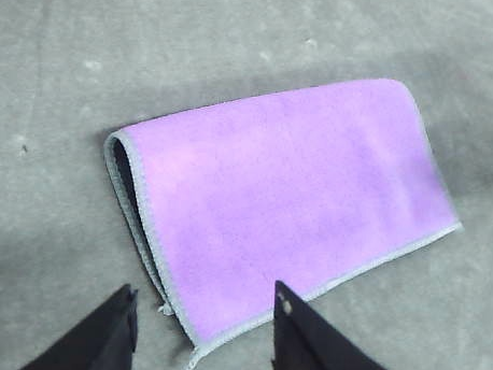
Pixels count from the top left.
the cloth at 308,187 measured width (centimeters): 13.2
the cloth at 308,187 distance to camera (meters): 0.315
